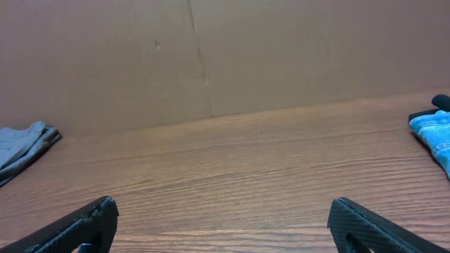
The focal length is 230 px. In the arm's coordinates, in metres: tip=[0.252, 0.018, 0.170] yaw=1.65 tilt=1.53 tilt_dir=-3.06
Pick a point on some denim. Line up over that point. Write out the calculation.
Denim: pixel (430, 126)
Where the gripper would land: below the picture
Error right in the picture ≈ 0.317 m
Error up in the picture ≈ 0.262 m
Picture right, in the arm's axes = (cos(yaw), sin(yaw)) = (cos(1.65), sin(1.65)) = (-0.079, 0.997)
Picture up, in the arm's axes = (-sin(yaw), cos(yaw)) = (-0.997, -0.079)
Move = error right × picture right + error up × picture up = 0.317 × (-0.079, 0.997) + 0.262 × (-0.997, -0.079) = (-0.286, 0.295) m
New position = tip + move = (0.252, 0.018) + (-0.286, 0.295) = (-0.034, 0.313) m
Distance to move = √((-0.286)² + 0.295²) = 0.411 m
Already lined up (within 0.02 m)? 0.411 ≥ 0.02, so no
